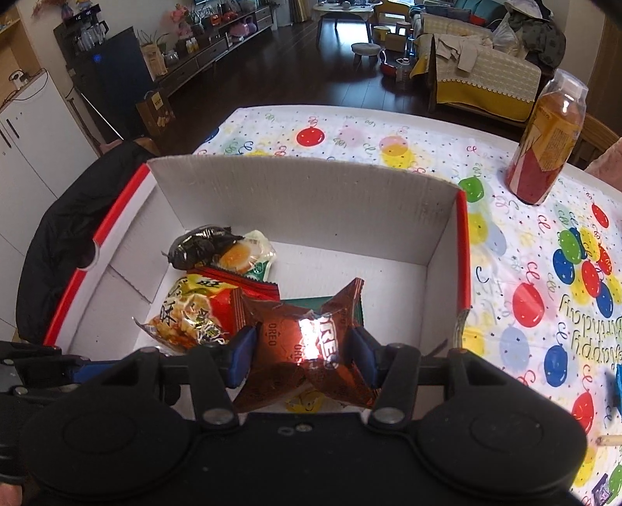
**I need the actual distance from the spot at 498,305 to the spot at 430,283, not the on-screen one. I need it in mm. A rough figure will do.**
about 84 mm

**For this image, determine the depth of the spot at 487,142. I need it in mm. A rough figure will do.**
about 363 mm

**how far apart the spot at 378,201 and the spot at 141,189
I need it in mm. A rough figure will do.**
about 213 mm

**Estimate depth: the spot at 141,189. I need it in mm. A rough figure will do.**
about 235 mm

**Of the spot at 332,317 and the spot at 430,283, which has the smaller depth?**
the spot at 332,317

